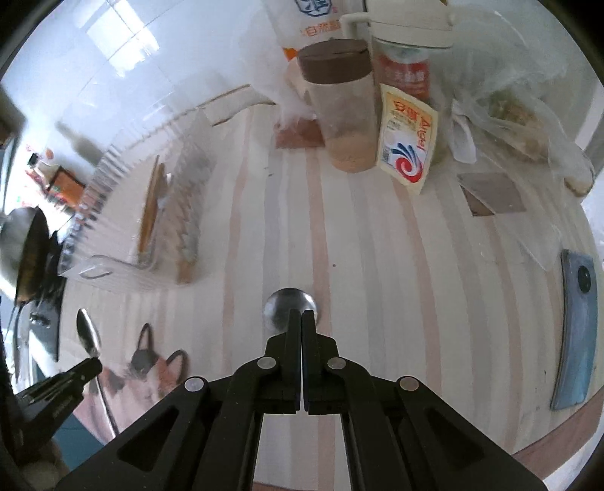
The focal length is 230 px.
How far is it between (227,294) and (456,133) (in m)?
0.27

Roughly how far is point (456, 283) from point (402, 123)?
0.418 feet

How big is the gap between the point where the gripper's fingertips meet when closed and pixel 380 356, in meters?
0.07

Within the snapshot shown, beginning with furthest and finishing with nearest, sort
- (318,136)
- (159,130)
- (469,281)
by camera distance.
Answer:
(159,130)
(318,136)
(469,281)

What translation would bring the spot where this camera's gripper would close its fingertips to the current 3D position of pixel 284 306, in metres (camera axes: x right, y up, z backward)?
(-0.015, -0.003, -0.049)

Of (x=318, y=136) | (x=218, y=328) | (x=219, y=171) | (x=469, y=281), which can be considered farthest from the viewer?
(x=219, y=171)

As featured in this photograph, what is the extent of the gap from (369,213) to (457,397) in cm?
16.6

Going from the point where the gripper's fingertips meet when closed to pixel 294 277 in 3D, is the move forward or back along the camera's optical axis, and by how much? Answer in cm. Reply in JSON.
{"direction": "forward", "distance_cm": 6.0}

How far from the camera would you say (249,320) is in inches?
7.32

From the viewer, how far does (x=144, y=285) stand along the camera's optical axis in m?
0.21

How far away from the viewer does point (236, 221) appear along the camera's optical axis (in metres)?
0.23

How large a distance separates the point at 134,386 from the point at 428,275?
329 mm

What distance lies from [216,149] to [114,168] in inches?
12.60

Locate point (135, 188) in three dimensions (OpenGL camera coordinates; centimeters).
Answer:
(-30.6, 12.4, -33.4)

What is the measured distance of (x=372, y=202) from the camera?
193 mm

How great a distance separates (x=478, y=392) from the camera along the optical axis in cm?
11.3

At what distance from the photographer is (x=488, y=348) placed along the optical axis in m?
0.12

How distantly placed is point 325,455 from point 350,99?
0.27 m

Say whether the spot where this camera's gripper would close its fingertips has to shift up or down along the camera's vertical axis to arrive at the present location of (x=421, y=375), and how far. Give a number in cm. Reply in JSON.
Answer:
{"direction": "down", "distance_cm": 4.8}

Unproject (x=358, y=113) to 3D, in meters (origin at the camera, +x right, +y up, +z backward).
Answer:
(0.044, 0.111, -0.154)

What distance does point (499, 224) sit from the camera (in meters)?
0.15

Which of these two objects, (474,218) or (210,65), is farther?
(210,65)

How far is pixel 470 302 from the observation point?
0.14 meters

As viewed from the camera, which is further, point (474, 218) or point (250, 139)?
point (250, 139)

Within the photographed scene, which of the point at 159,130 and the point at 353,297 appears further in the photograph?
the point at 159,130

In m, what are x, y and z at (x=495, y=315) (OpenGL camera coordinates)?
(0.149, -0.046, -0.130)

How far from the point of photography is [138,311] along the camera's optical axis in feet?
0.74
